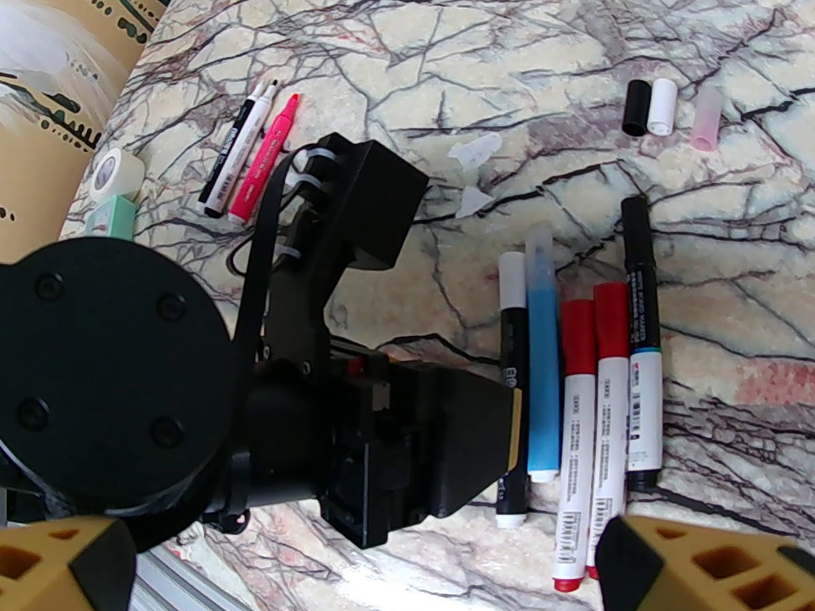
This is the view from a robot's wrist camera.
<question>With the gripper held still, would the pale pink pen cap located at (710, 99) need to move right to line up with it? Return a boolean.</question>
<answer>false</answer>
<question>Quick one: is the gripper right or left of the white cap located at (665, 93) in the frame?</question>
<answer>left</answer>
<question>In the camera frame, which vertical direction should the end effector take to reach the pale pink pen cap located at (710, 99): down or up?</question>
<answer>up</answer>
